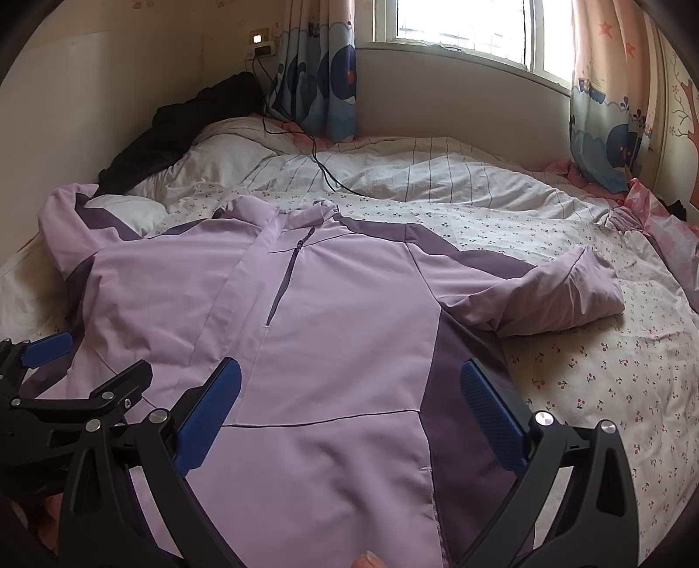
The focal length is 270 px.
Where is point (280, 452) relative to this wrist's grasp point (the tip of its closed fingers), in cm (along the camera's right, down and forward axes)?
(-4.5, 7.2, 1.7)

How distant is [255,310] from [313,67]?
0.851m

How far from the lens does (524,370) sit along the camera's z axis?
228 mm

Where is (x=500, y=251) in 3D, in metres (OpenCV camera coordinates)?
(0.259, -0.058, 0.398)

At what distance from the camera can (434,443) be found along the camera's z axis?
0.496ft

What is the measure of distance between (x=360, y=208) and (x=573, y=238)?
0.503 m

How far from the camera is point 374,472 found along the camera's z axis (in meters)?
0.136

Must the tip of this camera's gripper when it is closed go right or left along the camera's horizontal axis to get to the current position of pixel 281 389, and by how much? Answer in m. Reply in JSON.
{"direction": "left", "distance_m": 0.052}

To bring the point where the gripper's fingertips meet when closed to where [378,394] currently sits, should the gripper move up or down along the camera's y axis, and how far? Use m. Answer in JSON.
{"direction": "down", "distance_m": 0.043}

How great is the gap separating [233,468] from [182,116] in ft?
2.762

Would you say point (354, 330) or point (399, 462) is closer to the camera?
point (399, 462)

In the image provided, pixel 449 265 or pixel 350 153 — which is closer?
pixel 449 265

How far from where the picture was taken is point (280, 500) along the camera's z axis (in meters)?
0.118

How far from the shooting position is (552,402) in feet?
0.641

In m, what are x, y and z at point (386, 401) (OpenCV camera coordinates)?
(0.028, 0.083, 0.179)

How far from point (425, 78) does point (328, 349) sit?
0.955 m

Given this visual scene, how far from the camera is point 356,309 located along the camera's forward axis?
0.256 meters

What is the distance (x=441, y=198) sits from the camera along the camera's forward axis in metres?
0.571

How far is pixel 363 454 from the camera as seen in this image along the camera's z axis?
0.146 m

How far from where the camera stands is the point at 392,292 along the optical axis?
273 mm

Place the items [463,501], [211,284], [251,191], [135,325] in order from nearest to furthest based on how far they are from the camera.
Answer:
1. [463,501]
2. [135,325]
3. [211,284]
4. [251,191]

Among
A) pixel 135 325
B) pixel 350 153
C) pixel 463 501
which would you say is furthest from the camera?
pixel 350 153

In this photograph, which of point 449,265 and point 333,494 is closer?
point 333,494

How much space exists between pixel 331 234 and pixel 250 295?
154 millimetres

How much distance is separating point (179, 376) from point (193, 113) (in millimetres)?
776

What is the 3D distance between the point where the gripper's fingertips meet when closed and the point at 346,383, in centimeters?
7.3

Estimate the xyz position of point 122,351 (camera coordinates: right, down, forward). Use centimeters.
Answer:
(-21.6, 6.3, 18.4)
